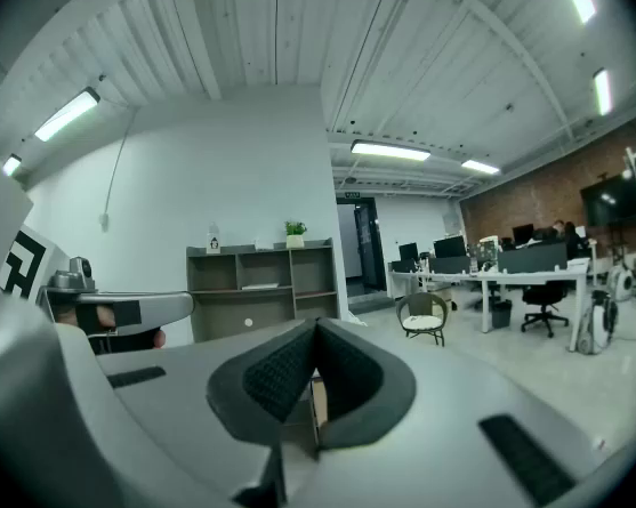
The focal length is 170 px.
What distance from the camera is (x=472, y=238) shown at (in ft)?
12.60

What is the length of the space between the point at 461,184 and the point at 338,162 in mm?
3347

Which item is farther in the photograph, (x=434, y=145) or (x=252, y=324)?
(x=434, y=145)

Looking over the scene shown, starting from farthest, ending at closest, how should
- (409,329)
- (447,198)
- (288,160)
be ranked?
1. (447,198)
2. (409,329)
3. (288,160)

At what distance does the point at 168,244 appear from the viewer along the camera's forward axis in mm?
938

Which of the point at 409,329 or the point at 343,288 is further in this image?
the point at 409,329

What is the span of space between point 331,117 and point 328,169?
1.18 m

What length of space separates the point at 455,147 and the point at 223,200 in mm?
3615

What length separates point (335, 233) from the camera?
1134 millimetres

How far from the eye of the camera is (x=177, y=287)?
93.5 cm

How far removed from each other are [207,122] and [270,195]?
0.92m

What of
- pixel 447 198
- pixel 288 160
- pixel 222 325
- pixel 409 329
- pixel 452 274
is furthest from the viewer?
pixel 447 198

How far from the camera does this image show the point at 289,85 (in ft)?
3.90

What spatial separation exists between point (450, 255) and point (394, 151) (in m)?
1.67

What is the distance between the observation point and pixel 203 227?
0.99 metres

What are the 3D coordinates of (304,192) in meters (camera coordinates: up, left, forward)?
(0.420, 0.094, 1.120)

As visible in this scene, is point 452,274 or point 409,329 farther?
point 452,274

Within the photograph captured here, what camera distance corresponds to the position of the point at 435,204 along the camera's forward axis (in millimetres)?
4134

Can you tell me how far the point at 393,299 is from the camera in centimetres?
373.1

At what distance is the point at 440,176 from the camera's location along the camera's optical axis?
3.09 meters

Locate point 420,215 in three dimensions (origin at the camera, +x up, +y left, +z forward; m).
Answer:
(0.976, -2.703, 4.049)

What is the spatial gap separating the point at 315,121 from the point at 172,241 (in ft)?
4.68

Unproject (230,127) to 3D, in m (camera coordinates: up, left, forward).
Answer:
(0.999, 0.706, 1.064)
